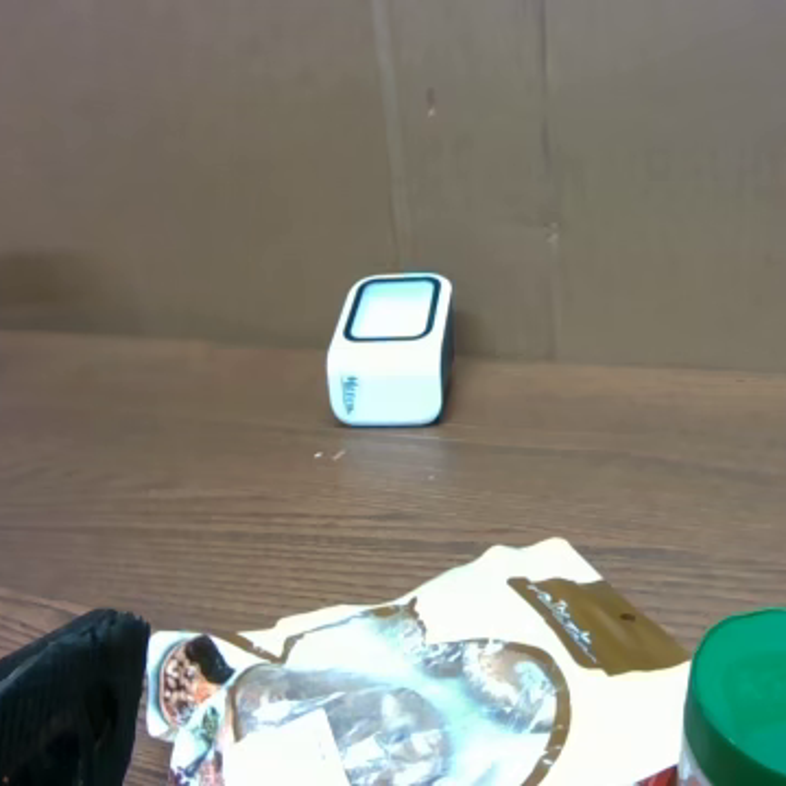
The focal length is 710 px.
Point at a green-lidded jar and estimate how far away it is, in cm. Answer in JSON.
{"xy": [756, 721], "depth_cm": 19.9}
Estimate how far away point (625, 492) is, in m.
0.454
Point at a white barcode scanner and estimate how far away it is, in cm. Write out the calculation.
Position in the image: (391, 341)
Opposite edges: (330, 349), (453, 349)
Apparent size = 453 - 330 = 123 px
Real size ≈ 9.5 cm
Depth = focal length · real size / apparent size = 710 · 9.5 / 123 = 54.8 cm
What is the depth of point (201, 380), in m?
0.672
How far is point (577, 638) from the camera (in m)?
0.314
